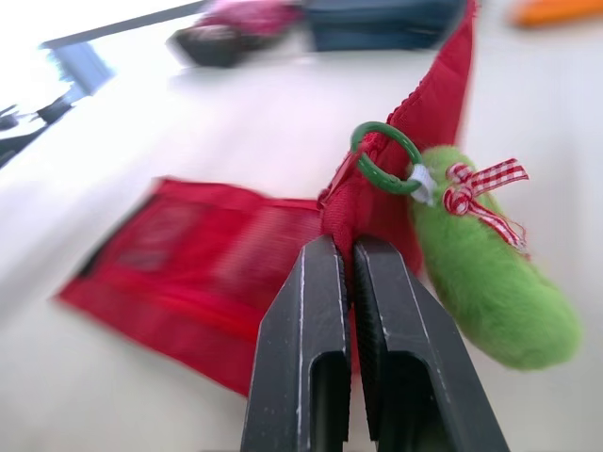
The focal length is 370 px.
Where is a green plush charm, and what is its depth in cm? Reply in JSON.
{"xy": [505, 306], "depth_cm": 9.9}
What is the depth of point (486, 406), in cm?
5.5
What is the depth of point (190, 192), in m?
0.42
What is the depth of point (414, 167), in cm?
11.2
